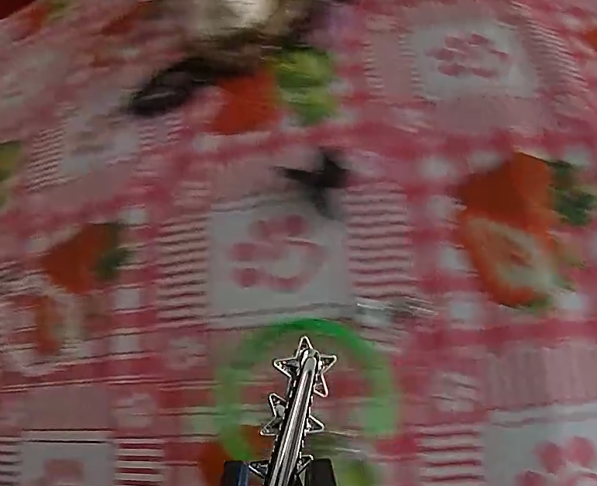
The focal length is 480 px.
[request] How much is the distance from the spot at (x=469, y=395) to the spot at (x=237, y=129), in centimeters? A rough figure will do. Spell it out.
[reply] twenty centimetres
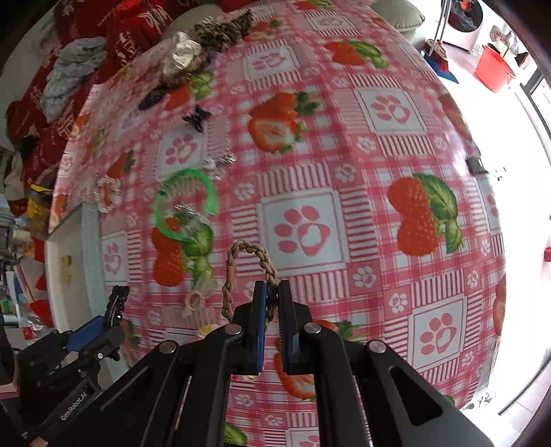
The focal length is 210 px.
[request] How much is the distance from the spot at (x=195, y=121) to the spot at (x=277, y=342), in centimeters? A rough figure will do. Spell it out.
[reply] twenty-six centimetres
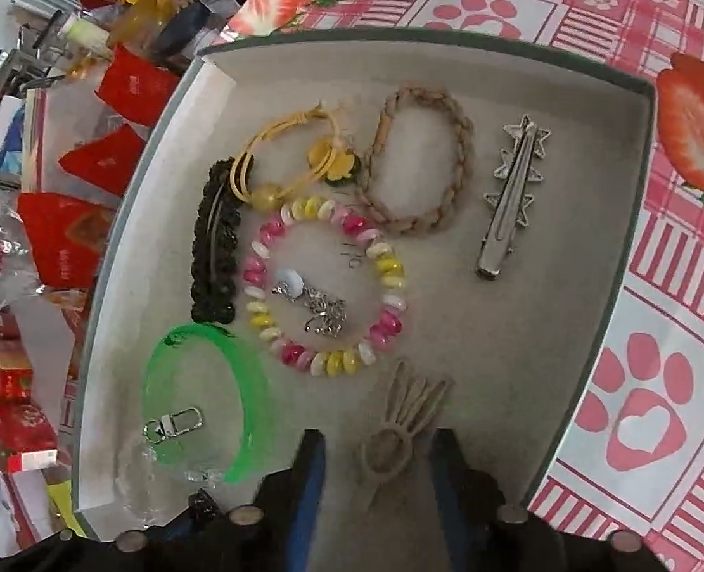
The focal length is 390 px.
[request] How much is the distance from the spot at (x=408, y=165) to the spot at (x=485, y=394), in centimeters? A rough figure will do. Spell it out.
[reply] nine centimetres
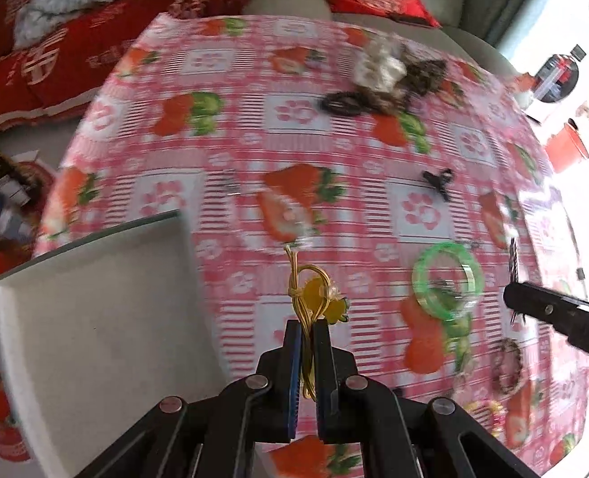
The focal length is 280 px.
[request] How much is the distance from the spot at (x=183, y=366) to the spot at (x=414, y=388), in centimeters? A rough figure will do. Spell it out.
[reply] twenty centimetres
